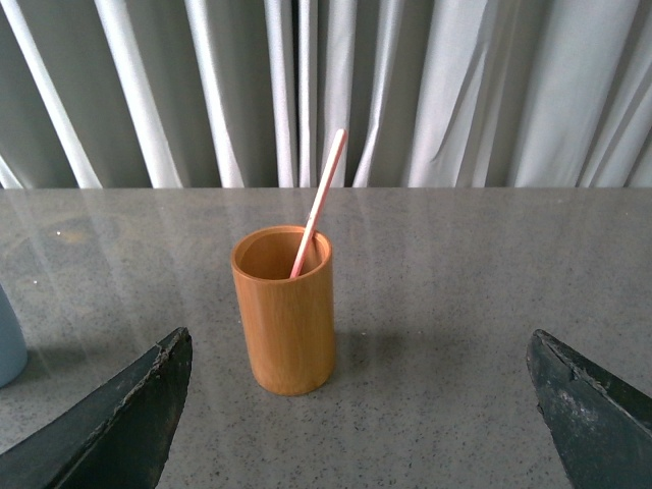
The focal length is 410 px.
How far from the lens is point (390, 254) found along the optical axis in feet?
1.776

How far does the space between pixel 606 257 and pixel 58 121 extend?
33.26 inches

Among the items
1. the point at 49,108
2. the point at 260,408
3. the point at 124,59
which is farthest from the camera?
the point at 49,108

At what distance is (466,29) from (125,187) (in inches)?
24.89

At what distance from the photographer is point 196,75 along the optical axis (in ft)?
2.112

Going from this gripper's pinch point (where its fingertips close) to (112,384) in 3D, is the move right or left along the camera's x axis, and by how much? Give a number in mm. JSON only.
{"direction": "left", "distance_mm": 48}

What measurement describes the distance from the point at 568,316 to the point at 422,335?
16.8 cm

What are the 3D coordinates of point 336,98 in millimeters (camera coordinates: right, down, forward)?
(16, -228, 614)

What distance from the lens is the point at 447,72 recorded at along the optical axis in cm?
58.0

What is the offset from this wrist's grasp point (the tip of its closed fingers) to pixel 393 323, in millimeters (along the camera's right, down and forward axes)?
(65, 57, 334)

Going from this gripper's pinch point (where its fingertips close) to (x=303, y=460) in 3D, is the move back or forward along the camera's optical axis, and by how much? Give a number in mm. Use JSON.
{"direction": "forward", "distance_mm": 211}

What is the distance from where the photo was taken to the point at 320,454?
1.034ft

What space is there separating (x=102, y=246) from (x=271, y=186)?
301mm

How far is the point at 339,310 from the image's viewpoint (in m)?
0.452

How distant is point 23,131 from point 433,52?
695 mm

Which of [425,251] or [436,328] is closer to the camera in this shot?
[436,328]

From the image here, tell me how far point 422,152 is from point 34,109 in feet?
2.160

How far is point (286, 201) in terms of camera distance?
26.48 inches

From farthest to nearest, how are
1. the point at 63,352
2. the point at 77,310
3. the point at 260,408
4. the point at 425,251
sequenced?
the point at 425,251 → the point at 77,310 → the point at 63,352 → the point at 260,408

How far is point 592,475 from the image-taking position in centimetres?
7.9

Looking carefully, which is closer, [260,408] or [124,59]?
[260,408]

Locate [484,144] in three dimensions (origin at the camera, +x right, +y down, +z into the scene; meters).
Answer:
(0.258, -0.171, 0.658)

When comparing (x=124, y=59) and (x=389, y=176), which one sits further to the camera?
(x=389, y=176)

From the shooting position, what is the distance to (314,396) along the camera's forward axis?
35.9 cm

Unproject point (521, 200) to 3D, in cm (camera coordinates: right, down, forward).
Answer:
(32.0, -8.0, 66.2)

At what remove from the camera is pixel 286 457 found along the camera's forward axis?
313mm

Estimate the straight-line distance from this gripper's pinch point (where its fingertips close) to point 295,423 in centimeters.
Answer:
27.0
